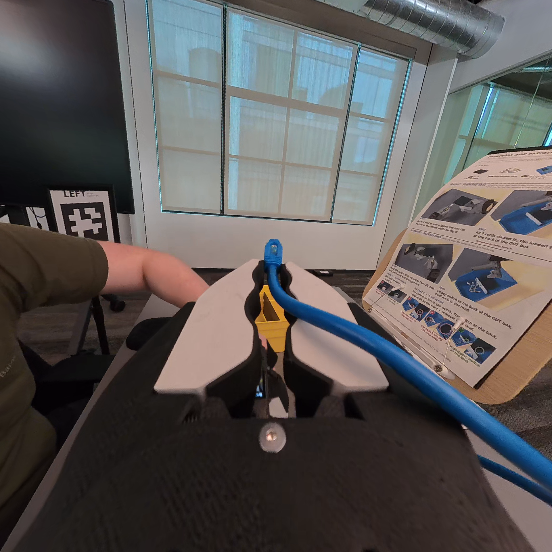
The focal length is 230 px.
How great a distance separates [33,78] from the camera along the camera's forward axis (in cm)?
110.2

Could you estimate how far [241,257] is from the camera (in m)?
3.17

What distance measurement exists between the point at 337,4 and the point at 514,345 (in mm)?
2967

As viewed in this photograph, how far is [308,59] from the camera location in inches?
103.98

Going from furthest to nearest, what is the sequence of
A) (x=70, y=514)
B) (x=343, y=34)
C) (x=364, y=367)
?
(x=343, y=34), (x=364, y=367), (x=70, y=514)

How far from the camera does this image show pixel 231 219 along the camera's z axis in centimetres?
296.5

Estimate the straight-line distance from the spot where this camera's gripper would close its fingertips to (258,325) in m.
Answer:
0.40

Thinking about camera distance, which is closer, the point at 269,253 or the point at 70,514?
the point at 70,514

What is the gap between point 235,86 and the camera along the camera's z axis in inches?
101.06

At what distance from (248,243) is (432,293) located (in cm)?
280.0

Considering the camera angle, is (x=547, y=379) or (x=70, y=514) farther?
(x=547, y=379)

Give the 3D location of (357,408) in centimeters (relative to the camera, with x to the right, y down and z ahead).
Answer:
(2.1, 3.4, 6.0)

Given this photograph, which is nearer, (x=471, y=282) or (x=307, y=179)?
(x=471, y=282)

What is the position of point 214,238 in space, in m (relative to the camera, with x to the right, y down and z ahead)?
(-0.797, -0.485, 2.992)

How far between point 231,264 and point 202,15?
2.58 meters

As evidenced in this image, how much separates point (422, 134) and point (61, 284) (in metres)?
3.87

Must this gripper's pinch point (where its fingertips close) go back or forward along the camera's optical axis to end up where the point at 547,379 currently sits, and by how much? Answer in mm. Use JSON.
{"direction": "forward", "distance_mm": 1549}

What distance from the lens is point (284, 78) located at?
8.702 ft

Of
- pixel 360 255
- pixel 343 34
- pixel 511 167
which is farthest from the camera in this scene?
pixel 360 255

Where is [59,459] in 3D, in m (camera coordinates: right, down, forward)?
(-0.308, 0.261, 0.330)

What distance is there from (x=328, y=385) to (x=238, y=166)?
3.14 m

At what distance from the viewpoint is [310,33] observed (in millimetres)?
2557

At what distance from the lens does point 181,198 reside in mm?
2805

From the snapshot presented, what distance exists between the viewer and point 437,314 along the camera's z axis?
0.42 m

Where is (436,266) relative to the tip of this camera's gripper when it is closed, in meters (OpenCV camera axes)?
(0.317, -0.012, 0.311)

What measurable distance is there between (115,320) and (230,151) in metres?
2.19

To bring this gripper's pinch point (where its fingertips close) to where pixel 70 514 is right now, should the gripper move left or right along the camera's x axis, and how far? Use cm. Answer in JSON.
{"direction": "left", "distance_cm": 3.6}
